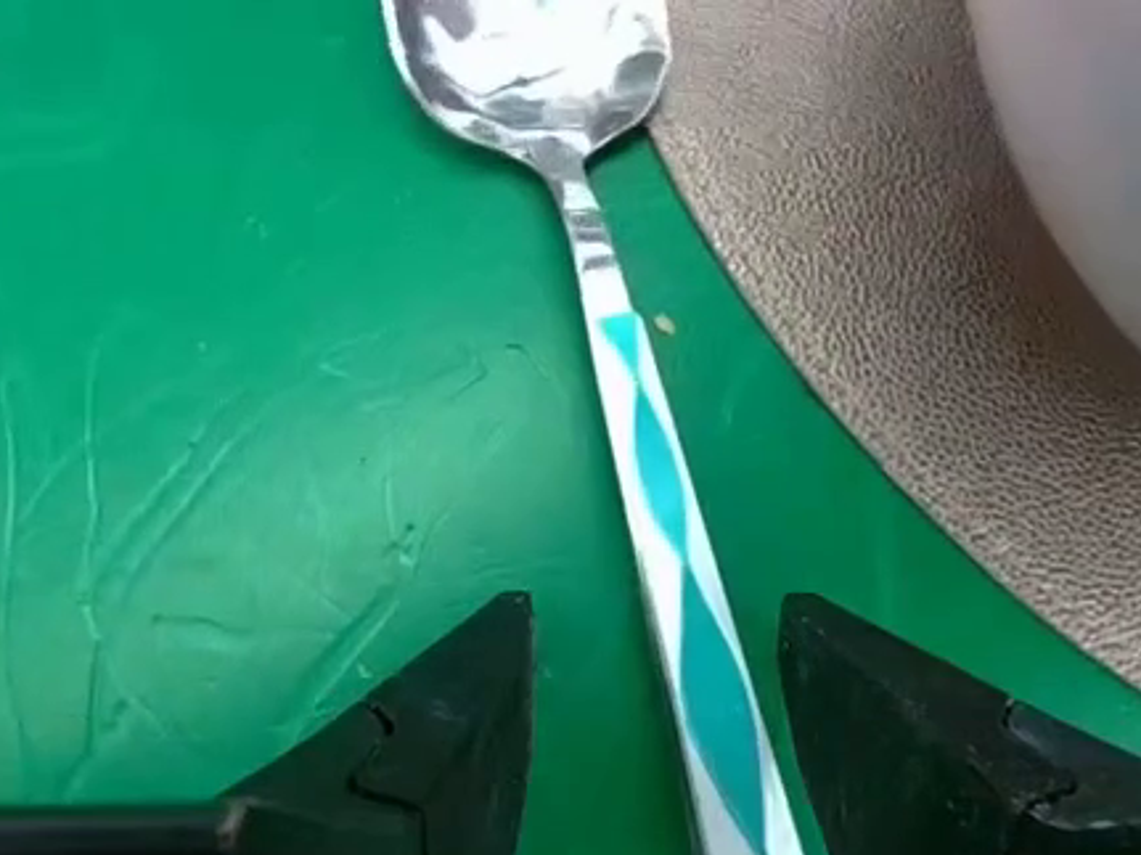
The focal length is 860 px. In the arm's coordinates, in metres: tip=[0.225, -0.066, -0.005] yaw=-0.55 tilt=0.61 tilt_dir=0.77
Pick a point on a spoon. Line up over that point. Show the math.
Spoon: at (634, 422)
Spot straight below the gripper: (650, 636)
Error right in the picture ≈ -0.002 m
Error up in the picture ≈ 0.029 m
Picture right, in the arm's axes = (cos(yaw), sin(yaw)) = (cos(-0.55), sin(-0.55)) = (0.853, -0.523)
Picture up, in the arm's axes = (-sin(yaw), cos(yaw)) = (0.523, 0.853)
Move = error right * picture right + error up * picture up = -0.002 * (0.853, -0.523) + 0.029 * (0.523, 0.853) = (0.013, 0.026) m
Goal = tip + move = (0.225, -0.066) + (0.013, 0.026) = (0.238, -0.040) m
Distance to move = sqrt(0.013^2 + 0.026^2) = 0.029 m
Lined up already (within 0.02 m)? 0.029 >= 0.02, so no
